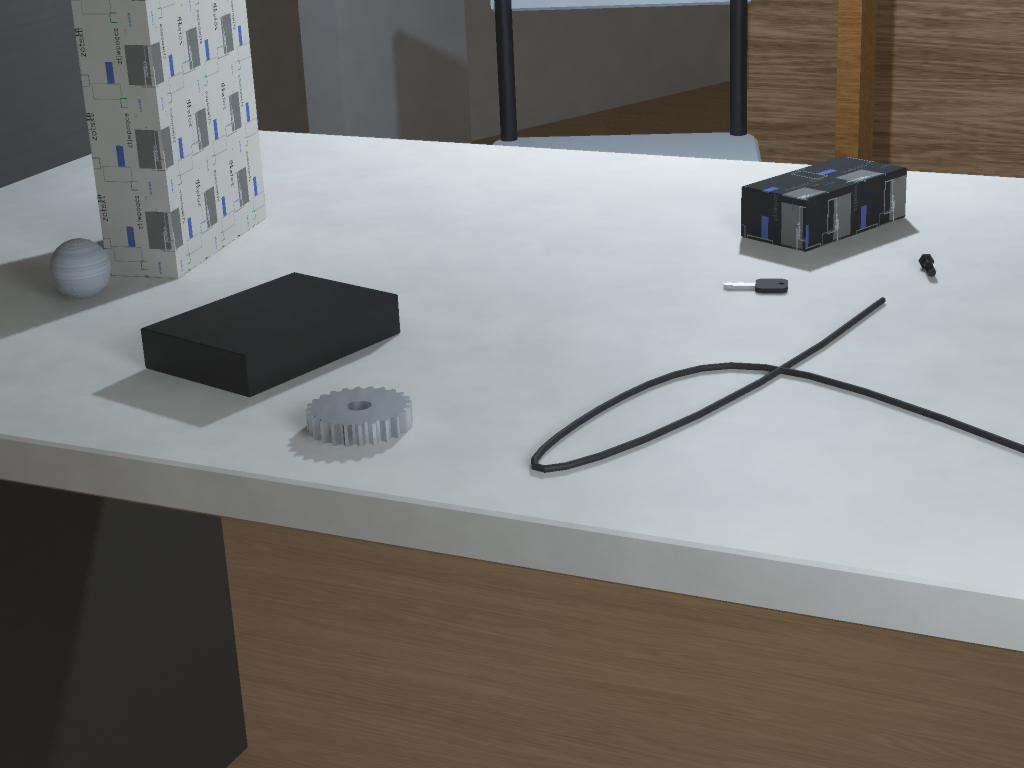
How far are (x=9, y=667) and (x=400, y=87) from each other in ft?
7.20

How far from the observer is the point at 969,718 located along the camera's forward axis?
6.703 feet

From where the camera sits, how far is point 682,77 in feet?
17.76

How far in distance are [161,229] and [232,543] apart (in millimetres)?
1359

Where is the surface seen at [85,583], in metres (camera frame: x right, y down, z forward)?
(-0.425, 0.199, 1.736)

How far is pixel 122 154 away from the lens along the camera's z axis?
125.2cm

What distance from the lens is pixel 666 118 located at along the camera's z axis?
509.0 centimetres

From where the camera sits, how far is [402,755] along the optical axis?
79.67 inches

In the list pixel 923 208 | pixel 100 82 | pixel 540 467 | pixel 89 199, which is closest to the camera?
pixel 540 467

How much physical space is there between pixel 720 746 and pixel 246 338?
44.25 inches

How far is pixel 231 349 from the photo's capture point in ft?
3.43

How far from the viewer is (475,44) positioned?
485.3cm

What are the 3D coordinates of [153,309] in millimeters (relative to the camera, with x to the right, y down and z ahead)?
(-250, -52, 1212)

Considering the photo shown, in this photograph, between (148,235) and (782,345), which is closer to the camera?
(782,345)

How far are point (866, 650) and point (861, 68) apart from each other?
3.206ft

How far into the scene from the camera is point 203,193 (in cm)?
130.8

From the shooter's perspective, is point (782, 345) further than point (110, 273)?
No

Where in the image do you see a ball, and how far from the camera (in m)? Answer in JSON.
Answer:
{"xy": [80, 268], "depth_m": 1.217}
